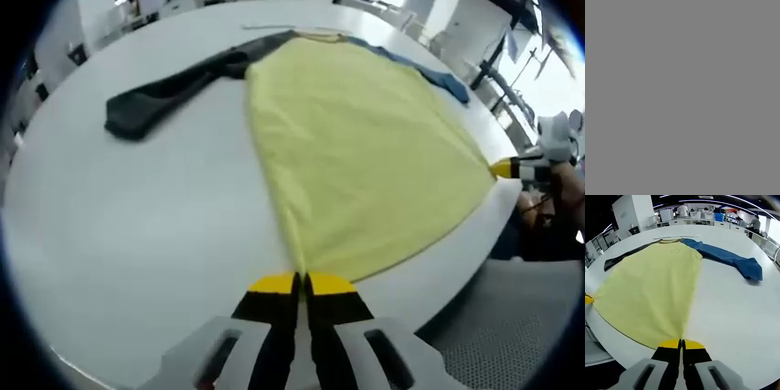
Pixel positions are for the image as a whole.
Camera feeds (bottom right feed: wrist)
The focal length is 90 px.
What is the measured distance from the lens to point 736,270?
196mm

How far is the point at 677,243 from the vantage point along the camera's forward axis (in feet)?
1.035

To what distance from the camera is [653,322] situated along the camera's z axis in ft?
0.418

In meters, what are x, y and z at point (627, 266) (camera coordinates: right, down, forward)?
(-0.202, -0.102, 0.259)

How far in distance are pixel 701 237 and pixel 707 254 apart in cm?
22.7

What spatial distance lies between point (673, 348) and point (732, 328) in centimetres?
9.5

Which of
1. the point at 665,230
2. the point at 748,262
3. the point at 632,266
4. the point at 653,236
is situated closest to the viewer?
the point at 748,262

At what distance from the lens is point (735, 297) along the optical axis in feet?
0.472

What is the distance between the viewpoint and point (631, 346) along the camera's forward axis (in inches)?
4.05

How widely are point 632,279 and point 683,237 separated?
0.352m

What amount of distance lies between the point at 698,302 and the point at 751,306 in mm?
111

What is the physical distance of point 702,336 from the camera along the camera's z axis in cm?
11.0

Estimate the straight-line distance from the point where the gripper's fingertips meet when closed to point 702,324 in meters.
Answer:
0.030

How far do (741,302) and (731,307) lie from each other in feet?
0.097

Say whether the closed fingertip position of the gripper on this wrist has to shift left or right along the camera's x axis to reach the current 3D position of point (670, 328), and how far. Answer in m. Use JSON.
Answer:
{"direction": "left", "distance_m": 0.027}

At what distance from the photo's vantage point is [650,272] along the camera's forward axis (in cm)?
20.9

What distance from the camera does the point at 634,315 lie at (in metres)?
0.138

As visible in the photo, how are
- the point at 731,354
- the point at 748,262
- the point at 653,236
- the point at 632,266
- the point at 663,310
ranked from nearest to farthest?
the point at 731,354, the point at 663,310, the point at 748,262, the point at 632,266, the point at 653,236

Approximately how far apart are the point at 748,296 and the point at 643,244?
0.552 meters

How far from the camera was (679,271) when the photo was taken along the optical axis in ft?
0.651

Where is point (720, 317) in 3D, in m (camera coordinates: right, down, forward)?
(0.062, 0.039, 0.124)

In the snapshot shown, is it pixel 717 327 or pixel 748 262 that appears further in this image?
pixel 748 262

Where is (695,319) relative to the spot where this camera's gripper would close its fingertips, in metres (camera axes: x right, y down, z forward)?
(0.013, -0.024, 0.004)

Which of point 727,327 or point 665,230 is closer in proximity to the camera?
point 727,327

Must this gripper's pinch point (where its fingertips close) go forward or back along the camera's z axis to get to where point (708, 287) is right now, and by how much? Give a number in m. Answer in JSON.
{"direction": "forward", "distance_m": 0.042}

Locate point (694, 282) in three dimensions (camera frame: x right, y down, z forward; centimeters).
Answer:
(2.5, -2.1, 17.3)
